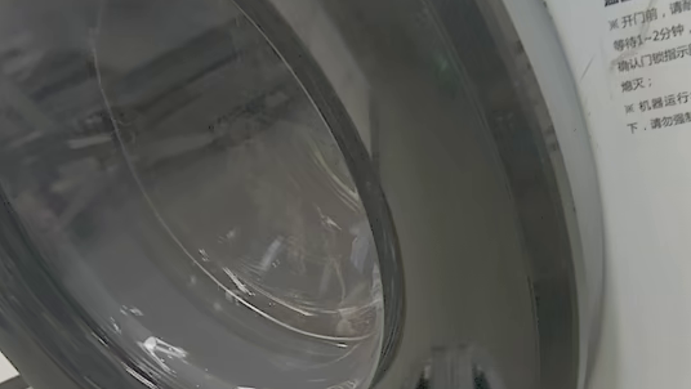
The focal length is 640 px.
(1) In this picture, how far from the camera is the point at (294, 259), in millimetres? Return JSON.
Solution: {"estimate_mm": 388}
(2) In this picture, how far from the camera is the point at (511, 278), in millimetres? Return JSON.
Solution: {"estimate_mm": 202}
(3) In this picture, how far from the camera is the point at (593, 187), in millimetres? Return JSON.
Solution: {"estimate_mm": 206}
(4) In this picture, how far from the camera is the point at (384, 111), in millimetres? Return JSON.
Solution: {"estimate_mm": 206}
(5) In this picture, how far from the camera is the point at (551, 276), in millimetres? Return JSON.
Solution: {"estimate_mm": 196}
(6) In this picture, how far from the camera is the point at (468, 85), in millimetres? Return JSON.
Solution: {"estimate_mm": 180}
